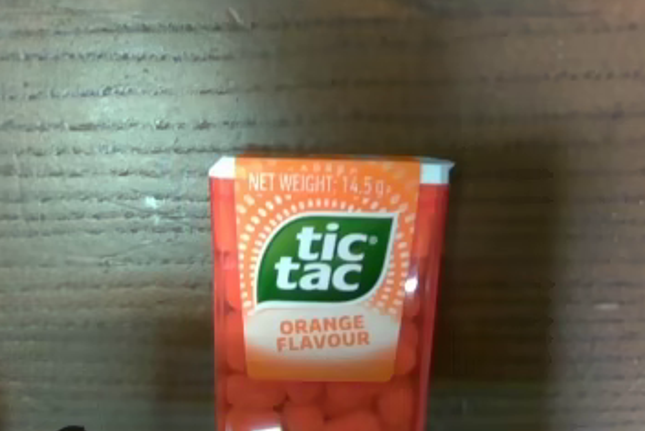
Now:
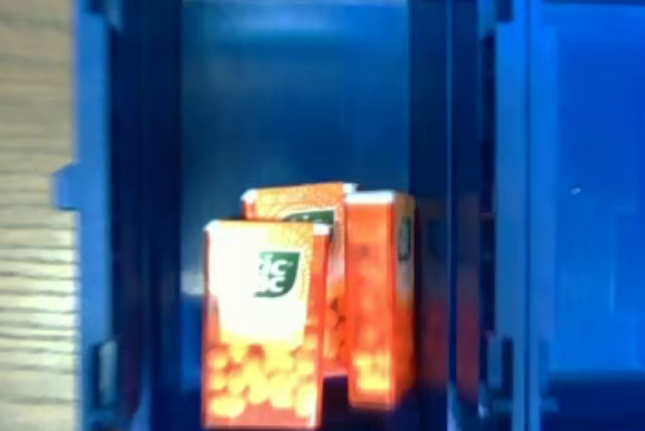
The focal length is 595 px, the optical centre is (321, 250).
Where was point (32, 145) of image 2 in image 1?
out of view
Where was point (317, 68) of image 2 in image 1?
out of view
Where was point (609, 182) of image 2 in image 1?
out of view
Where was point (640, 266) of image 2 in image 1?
out of view
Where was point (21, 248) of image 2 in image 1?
out of view
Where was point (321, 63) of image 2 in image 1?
out of view
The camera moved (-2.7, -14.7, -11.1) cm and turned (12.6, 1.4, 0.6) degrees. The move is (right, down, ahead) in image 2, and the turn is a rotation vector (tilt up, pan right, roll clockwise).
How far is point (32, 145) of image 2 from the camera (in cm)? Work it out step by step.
Same point in image 1: out of view, so can't triangulate
Estimated depth ~ 21.1 cm
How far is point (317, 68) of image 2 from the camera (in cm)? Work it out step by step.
Same point in image 1: out of view, so can't triangulate
Estimated depth ~ 21.4 cm
